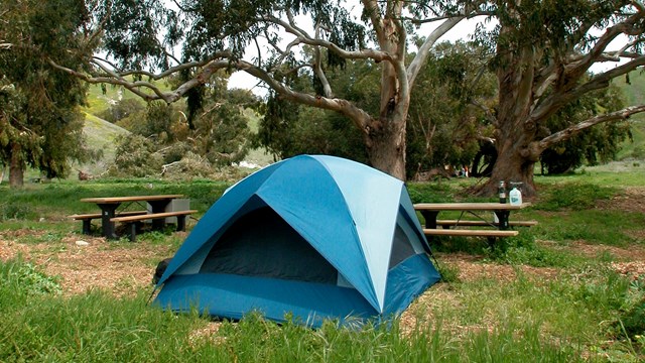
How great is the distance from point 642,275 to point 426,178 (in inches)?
1023

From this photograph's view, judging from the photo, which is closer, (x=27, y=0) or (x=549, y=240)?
(x=549, y=240)

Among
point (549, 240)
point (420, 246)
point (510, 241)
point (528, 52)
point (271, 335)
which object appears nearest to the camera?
point (271, 335)

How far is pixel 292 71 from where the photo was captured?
689 inches

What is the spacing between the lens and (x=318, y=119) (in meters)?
30.3

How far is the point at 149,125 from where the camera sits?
156 ft

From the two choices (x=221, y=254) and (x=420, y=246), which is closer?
(x=221, y=254)

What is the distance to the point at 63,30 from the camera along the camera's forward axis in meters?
13.7

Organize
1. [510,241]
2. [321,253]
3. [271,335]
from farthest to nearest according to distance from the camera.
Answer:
[510,241] → [321,253] → [271,335]

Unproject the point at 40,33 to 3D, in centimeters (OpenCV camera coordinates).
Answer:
(-677, -355, 1387)

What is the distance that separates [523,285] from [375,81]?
23.0 meters

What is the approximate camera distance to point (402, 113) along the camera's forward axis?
15703 millimetres

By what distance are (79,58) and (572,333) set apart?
45.9 feet

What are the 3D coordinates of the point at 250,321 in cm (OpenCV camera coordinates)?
(-58, 113, 466)

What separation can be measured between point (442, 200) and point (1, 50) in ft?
42.3

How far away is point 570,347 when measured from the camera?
348cm

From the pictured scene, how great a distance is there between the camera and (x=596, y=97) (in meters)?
30.0

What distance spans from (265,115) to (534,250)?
1492cm

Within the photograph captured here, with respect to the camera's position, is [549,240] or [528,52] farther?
[528,52]

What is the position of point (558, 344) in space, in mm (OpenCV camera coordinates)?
(1566, 1078, 3822)

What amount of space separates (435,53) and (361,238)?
2179 centimetres

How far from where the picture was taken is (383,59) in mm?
14586

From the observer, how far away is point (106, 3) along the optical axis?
15.5 metres
